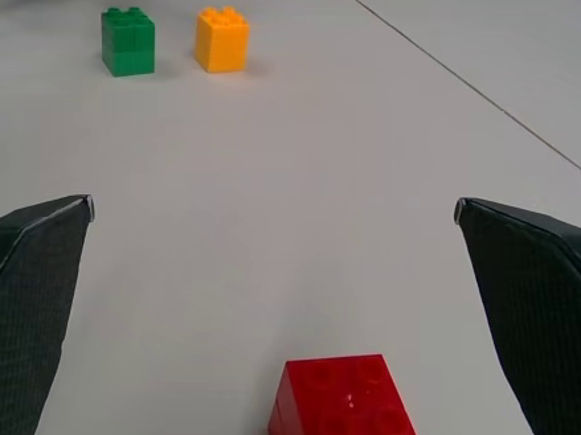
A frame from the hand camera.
the red cube seen at (339, 429) z distance from camera (millimeters) = 138
breadth of the small green studded plastic cube seen at (127, 29) (millimeters) = 37
